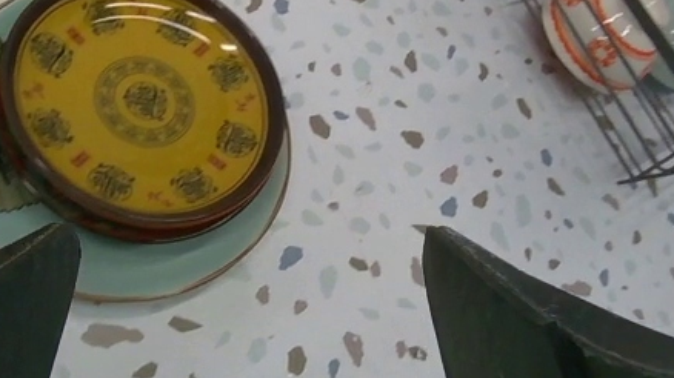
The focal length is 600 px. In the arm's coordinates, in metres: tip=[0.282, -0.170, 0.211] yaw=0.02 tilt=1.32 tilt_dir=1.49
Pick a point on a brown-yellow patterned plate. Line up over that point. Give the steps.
Brown-yellow patterned plate: at (140, 108)
Going straight down, the gripper lands at: (125, 343)
Gap right in the image ≈ -0.011 m, after correcting for the viewing angle (in raw pixels, the point is right of the landing spot)
Gap up in the image ≈ 0.115 m
Image right, in the arm's axes = (cos(yaw), sin(yaw)) = (cos(0.02), sin(0.02)) = (1.000, 0.020)
Image up, in the arm's axes = (-sin(yaw), cos(yaw)) = (-0.020, 1.000)
Move = gap right * image right + gap up * image up = -0.011 * (1.000, 0.020) + 0.115 * (-0.020, 1.000) = (-0.013, 0.115) m
Goal = tip + move = (0.282, -0.170) + (-0.013, 0.115) = (0.269, -0.055) m
Distance to move = sqrt((-0.013)^2 + 0.115^2) = 0.116 m
Already lined up (within 0.02 m)? 0.116 >= 0.02, so no
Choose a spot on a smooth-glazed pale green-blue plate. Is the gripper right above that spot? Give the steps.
Smooth-glazed pale green-blue plate: at (0, 212)
Going straight down, the gripper lands at: (125, 343)
Gap right in the image ≈ -0.071 m
Gap up in the image ≈ 0.057 m
Image right, in the arm's axes = (cos(yaw), sin(yaw)) = (cos(0.02), sin(0.02)) = (1.000, 0.020)
Image up, in the arm's axes = (-sin(yaw), cos(yaw)) = (-0.020, 1.000)
Move = gap right * image right + gap up * image up = -0.071 * (1.000, 0.020) + 0.057 * (-0.020, 1.000) = (-0.072, 0.056) m
Goal = tip + move = (0.282, -0.170) + (-0.072, 0.056) = (0.210, -0.114) m
Distance to move = sqrt((-0.072)^2 + 0.056^2) = 0.091 m
Lined up (within 0.02 m)? 0.091 >= 0.02, so no
